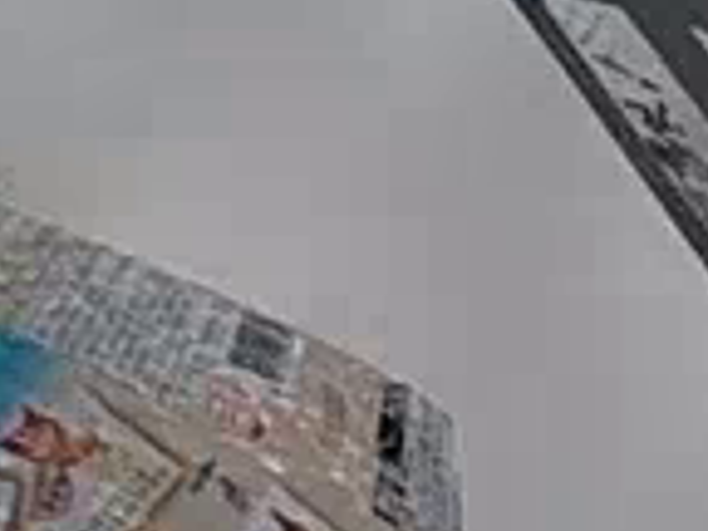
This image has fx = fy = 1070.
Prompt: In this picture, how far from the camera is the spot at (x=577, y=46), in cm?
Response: 282.3

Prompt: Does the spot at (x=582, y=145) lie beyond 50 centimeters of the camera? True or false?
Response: true

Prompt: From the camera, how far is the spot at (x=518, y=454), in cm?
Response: 40.1

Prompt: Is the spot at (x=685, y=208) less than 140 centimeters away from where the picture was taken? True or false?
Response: false

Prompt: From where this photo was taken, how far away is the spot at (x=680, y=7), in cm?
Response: 350.8

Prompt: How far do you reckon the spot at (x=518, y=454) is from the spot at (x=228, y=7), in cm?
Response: 24.9

